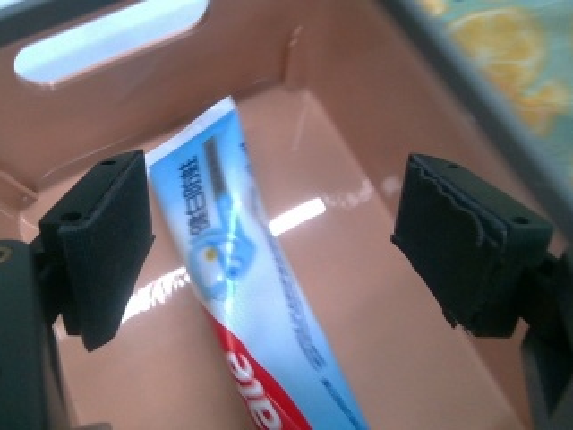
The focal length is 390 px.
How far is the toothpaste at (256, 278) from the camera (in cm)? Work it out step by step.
Actual size ≈ 3.9 cm
Opposite edges: (201, 301), (289, 265)
Apparent size = sqrt((289 - 201)^2 + (301 - 265)^2) = 95 px
Depth = focal length * actual size / apparent size = 390 * 3.9 / 95 = 16.0 cm
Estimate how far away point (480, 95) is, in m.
0.12
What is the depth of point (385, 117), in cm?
16.8
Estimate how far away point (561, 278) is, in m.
0.07
